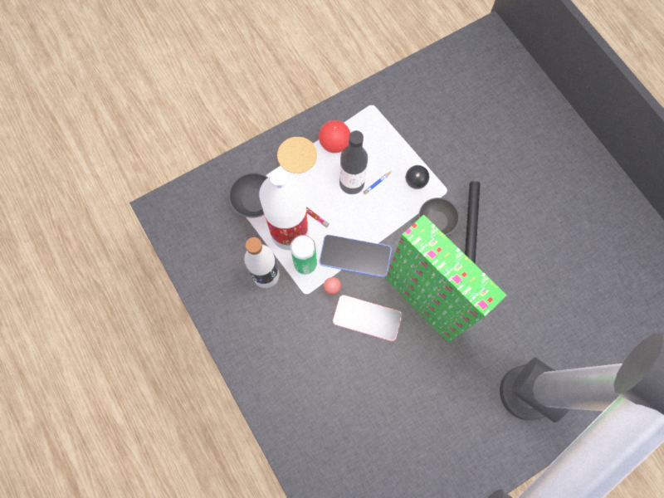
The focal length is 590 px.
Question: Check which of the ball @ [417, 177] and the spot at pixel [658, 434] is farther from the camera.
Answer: the ball @ [417, 177]

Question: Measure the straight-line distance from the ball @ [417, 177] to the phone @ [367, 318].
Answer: about 34 cm

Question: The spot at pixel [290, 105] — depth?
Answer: about 231 cm

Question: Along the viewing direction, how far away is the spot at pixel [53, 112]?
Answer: about 230 cm

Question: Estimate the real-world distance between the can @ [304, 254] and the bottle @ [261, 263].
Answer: about 9 cm

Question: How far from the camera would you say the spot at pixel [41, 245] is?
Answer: about 214 cm

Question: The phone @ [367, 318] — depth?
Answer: about 130 cm

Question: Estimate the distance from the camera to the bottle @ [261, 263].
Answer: about 117 cm

